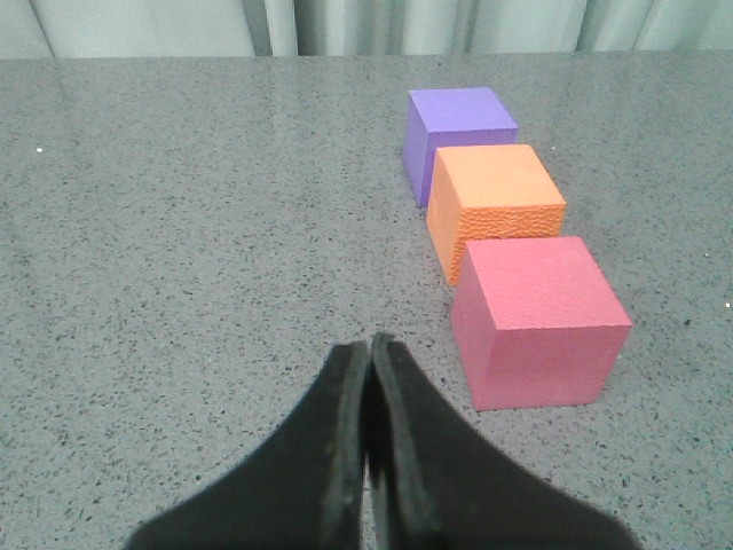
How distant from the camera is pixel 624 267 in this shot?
35.6 centimetres

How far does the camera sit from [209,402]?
0.891 feet

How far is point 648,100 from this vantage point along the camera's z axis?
21.19 inches

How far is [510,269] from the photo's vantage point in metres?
0.264

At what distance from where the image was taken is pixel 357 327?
0.311 meters

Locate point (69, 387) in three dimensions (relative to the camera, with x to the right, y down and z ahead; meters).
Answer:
(-0.145, 0.067, 0.276)

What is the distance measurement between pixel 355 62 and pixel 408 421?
1.804 ft

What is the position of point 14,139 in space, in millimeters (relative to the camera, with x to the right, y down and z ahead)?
(-281, -88, 451)

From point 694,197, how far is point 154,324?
38.1cm

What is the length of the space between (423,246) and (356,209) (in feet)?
0.194

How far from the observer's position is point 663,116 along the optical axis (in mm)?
515

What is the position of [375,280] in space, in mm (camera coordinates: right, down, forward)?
(5, 19, 341)

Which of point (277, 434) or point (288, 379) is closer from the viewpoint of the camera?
point (277, 434)

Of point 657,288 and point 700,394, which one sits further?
point 657,288

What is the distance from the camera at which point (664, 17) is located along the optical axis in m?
0.621

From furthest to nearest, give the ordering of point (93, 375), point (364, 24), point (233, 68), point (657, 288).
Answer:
point (364, 24) → point (233, 68) → point (657, 288) → point (93, 375)

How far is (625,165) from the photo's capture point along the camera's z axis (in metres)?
0.449

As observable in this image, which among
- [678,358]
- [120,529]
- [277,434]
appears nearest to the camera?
[277,434]

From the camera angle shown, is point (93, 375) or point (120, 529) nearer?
point (120, 529)

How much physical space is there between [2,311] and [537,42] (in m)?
0.562

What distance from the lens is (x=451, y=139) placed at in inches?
14.45

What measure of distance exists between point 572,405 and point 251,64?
454 mm

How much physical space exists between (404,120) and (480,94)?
10.2 cm
